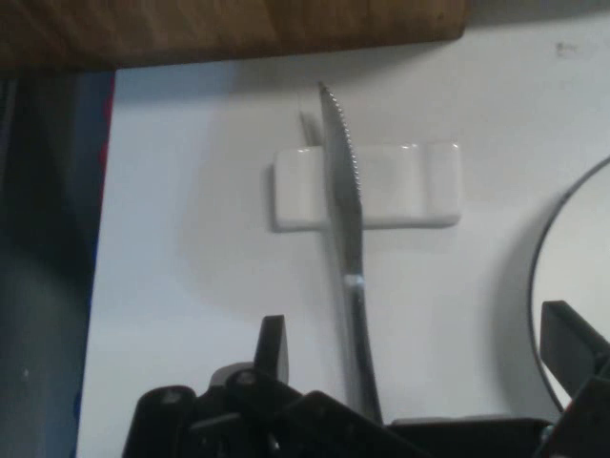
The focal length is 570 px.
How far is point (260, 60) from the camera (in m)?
0.365
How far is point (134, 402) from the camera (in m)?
0.327
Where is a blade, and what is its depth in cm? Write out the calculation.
Pixel: (341, 176)
Edge pixels: (336, 100), (349, 274)
Apparent size = sqrt((349 - 336)^2 + (274 - 100)^2) = 174 px
Physical size ≈ 9.8 cm
Depth = focal length * physical size / apparent size = 570 * 9.8 / 174 = 32.1 cm
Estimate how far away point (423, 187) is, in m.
0.314
